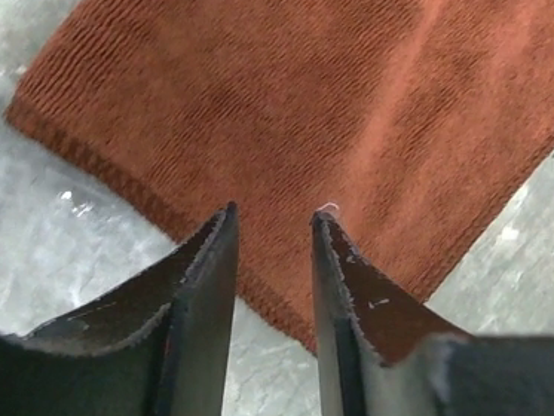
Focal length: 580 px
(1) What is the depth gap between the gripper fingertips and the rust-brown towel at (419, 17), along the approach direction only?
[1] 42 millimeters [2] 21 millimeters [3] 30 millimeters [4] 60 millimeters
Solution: [4] 60 millimeters
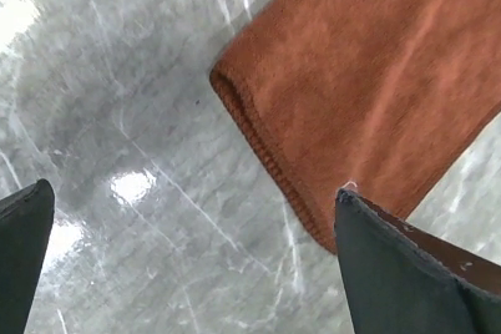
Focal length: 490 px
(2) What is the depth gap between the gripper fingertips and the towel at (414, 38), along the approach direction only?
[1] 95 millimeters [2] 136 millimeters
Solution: [2] 136 millimeters
